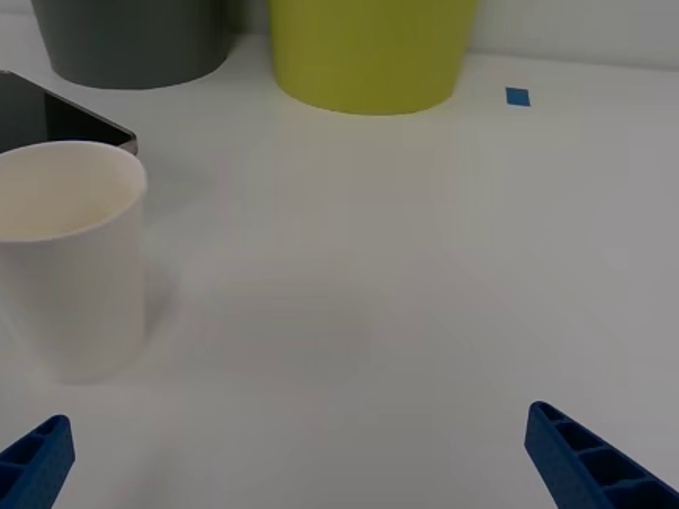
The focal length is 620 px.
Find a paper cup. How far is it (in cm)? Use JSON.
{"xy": [63, 245], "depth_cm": 20.7}
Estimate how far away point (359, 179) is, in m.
0.403
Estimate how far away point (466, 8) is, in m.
0.459
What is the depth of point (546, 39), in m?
0.586
